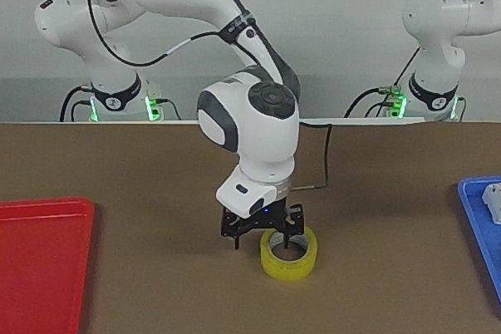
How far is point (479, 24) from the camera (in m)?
1.13
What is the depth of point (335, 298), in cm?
97.2
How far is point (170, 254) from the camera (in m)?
1.02
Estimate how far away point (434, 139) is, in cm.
121.6
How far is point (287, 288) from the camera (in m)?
0.99
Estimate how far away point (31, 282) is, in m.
0.98
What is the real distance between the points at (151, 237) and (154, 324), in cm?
19.4
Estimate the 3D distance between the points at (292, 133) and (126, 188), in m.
0.53
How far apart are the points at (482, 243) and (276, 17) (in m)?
1.07
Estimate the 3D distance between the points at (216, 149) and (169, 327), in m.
0.46
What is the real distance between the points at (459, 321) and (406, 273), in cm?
13.1
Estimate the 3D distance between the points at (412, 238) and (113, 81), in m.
0.79
